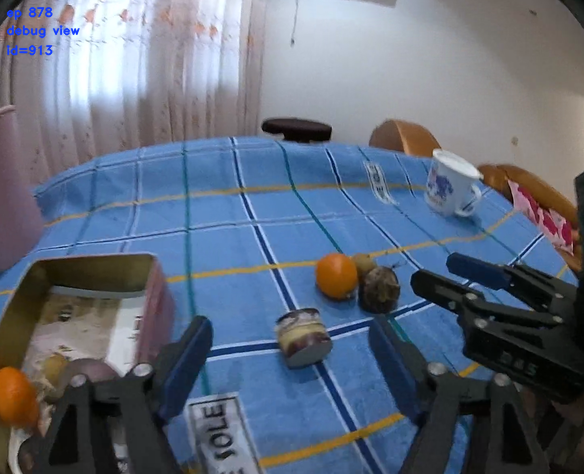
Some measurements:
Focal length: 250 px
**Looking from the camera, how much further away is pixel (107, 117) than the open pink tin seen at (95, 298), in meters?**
about 0.64 m

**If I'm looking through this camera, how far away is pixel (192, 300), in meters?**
about 0.19 m

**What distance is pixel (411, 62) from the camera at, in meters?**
about 1.75 m

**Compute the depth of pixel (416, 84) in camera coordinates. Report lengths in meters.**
about 1.87 m

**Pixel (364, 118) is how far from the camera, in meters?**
about 2.19 m

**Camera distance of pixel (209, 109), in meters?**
about 1.57 m

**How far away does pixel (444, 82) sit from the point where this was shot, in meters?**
about 1.76 m

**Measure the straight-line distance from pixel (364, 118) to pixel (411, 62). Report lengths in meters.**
about 0.82 m

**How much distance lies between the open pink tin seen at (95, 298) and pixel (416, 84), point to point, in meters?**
about 2.70 m

